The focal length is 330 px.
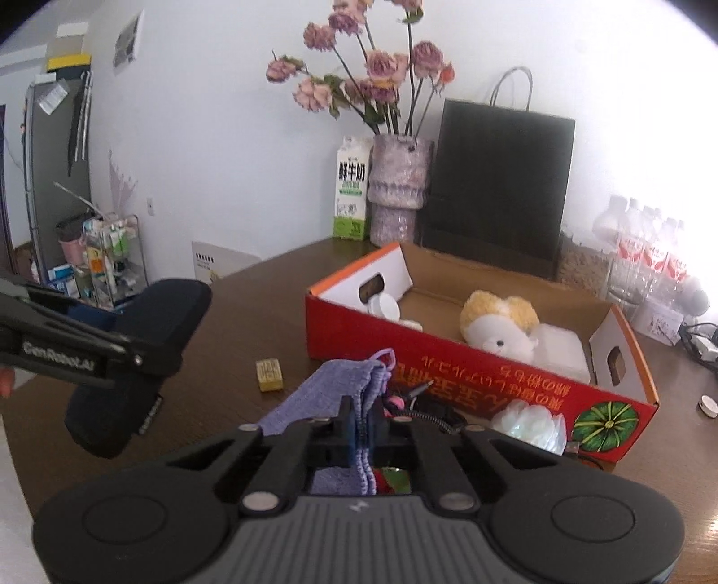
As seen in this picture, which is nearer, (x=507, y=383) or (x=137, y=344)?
(x=137, y=344)

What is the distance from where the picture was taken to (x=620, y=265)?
0.47 m

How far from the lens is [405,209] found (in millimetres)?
645

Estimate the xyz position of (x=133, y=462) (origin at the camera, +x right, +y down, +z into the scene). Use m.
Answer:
(-0.178, 0.109, 0.201)

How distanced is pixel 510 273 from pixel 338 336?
0.26m

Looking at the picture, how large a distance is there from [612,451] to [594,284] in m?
0.40

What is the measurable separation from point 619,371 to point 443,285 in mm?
274

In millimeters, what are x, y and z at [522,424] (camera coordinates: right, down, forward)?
(108, 67, 196)

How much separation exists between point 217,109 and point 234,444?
3.964 feet

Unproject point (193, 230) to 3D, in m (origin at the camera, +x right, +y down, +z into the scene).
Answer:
(-0.678, -0.378, 1.204)

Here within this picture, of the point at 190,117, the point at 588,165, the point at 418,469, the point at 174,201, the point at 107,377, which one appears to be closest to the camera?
the point at 418,469

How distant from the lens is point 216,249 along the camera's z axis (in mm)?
1162

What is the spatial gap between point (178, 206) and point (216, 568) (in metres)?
1.48

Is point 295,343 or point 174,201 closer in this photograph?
point 295,343

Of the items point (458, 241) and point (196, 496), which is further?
point (458, 241)

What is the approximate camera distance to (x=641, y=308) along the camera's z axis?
1.441 ft

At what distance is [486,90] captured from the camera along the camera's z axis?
0.53m

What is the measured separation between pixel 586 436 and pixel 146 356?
1.060ft

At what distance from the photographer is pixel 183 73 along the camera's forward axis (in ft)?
2.94

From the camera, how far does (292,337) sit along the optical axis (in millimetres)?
374

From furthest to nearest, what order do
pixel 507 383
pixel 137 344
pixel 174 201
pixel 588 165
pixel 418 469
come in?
pixel 174 201
pixel 588 165
pixel 507 383
pixel 137 344
pixel 418 469

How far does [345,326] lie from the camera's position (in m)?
0.29

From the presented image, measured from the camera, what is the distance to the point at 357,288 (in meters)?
0.37
